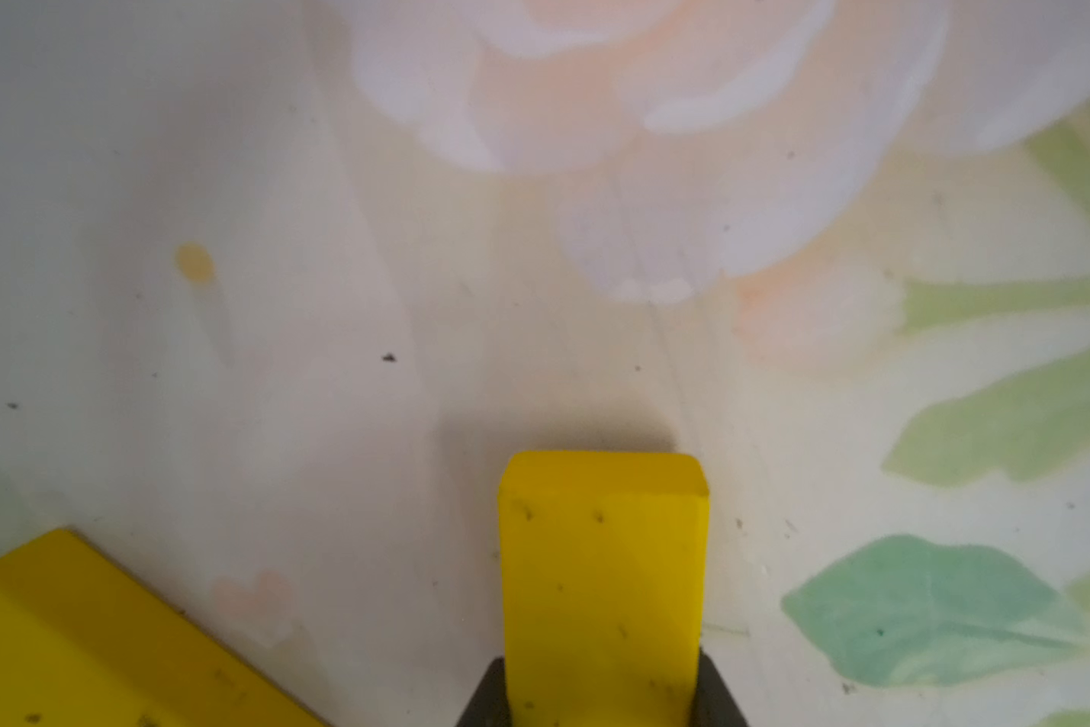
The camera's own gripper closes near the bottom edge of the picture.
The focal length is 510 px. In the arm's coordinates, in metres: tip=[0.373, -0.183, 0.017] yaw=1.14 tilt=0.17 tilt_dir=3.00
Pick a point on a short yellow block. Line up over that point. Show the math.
Short yellow block: at (602, 573)
Spot straight below the gripper: (605, 687)
Offset right in the image: about 0.000 m
Offset up in the image: about 0.031 m
Image right, in the arm's axes = (cos(yaw), sin(yaw)) = (cos(1.14), sin(1.14)) = (0.418, 0.909)
Image up, in the arm's axes = (-sin(yaw), cos(yaw)) = (-0.909, 0.418)
Move = offset right * image right + offset up * image up = 0.000 * (0.418, 0.909) + 0.031 * (-0.909, 0.418) = (-0.028, 0.013) m
New position = tip + move = (0.373, -0.183) + (-0.028, 0.013) = (0.345, -0.170) m
Length of the move = sqrt((-0.028)^2 + 0.013^2) = 0.031 m
Already lined up (within 0.02 m)? 0.031 >= 0.02, so no
